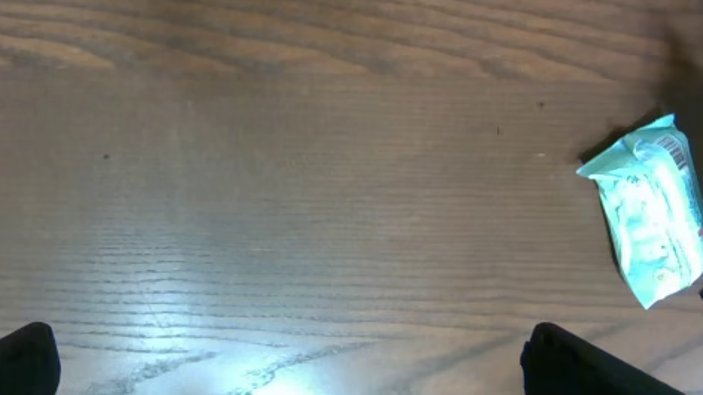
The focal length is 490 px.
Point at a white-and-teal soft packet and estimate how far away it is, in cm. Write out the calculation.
Position in the image: (642, 173)
Endpoints: (623, 137), (689, 284)
Size in the image = sqrt((689 - 623)^2 + (284 - 137)^2) = 161 px
Physical size: about 11.8 cm
Depth = focal length * physical size / size in the image = 490 * 11.8 / 161 = 35.9 cm
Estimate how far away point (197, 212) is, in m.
0.310
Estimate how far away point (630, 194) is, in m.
0.337
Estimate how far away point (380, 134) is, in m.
0.325
